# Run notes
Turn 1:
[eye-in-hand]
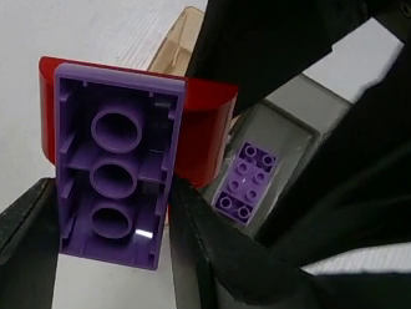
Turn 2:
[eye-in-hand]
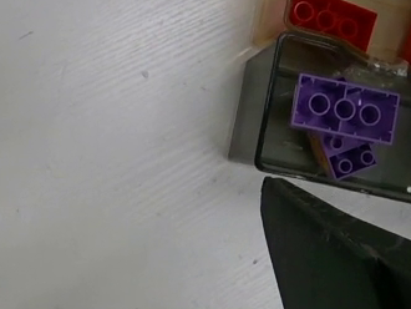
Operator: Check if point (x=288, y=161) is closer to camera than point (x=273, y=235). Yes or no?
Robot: No.
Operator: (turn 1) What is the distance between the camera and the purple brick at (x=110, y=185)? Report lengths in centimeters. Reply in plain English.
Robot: 13.3 cm, roughly.
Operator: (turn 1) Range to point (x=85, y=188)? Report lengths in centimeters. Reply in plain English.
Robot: Approximately 14.2 cm.
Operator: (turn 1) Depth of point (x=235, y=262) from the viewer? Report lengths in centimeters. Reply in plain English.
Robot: 8.5 cm or so.
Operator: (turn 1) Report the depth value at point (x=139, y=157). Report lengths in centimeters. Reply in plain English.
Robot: It's about 13.0 cm away.
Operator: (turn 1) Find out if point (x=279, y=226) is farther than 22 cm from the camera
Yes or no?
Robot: No.
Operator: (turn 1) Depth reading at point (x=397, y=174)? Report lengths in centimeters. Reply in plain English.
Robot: The depth is 11.6 cm.
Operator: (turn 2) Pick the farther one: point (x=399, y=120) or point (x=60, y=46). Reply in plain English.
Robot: Farther: point (x=399, y=120)
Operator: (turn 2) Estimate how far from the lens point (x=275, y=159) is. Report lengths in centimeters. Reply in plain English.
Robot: The depth is 34.4 cm.
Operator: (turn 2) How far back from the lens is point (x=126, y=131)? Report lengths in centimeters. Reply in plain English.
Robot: Close to 31.9 cm.
